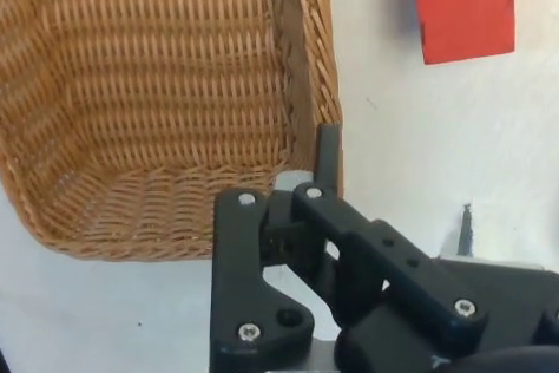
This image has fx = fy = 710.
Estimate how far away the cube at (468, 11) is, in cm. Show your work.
Physical size ≈ 4.8 cm
Edge pixels: (418, 13), (515, 10)
Apparent size = √((515 − 418)² + (13 − 10)²) = 97 px
Distance from the camera = focal length × physical size / apparent size = 710 × 4.8 / 97 = 35.1 cm
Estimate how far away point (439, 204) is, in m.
0.50
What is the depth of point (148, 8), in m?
0.40
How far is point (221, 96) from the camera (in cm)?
43.5
